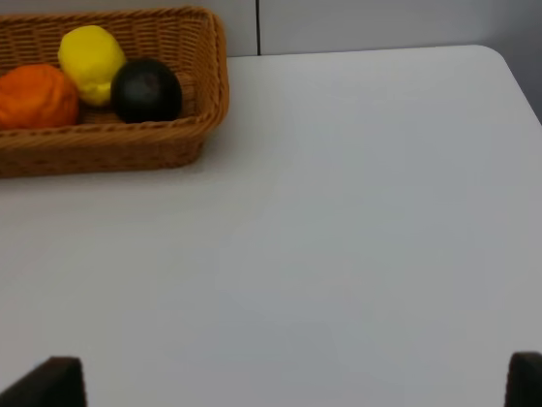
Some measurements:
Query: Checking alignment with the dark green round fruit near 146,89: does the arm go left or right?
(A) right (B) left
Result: (B)
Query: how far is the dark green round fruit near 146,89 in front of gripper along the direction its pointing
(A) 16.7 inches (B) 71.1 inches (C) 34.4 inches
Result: (A)
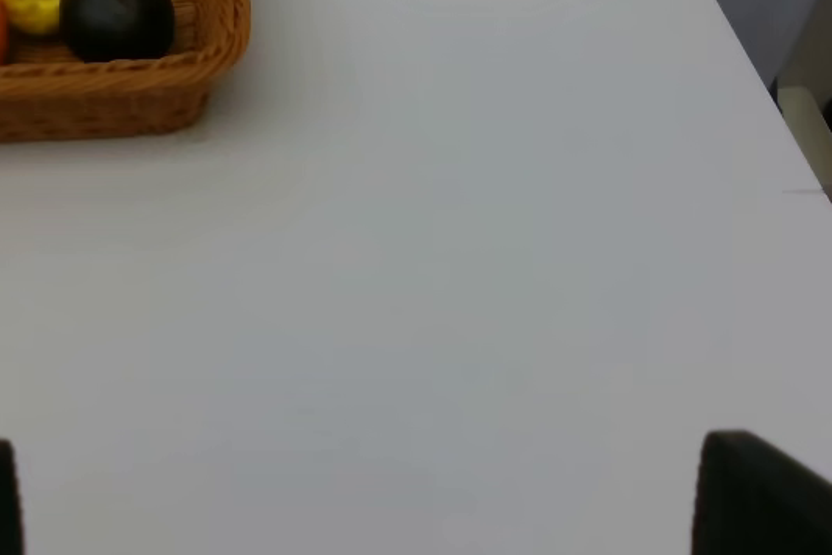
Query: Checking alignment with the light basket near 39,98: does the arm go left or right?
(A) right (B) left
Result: (B)
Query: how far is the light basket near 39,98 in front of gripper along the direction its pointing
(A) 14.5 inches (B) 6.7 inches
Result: (A)
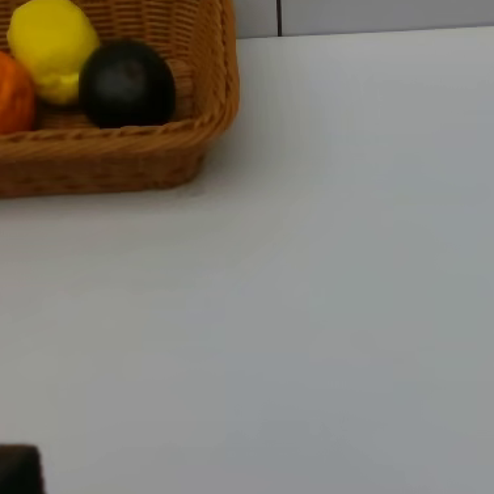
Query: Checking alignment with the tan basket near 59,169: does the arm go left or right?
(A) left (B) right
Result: (A)
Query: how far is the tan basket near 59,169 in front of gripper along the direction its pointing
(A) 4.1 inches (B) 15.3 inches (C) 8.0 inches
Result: (B)
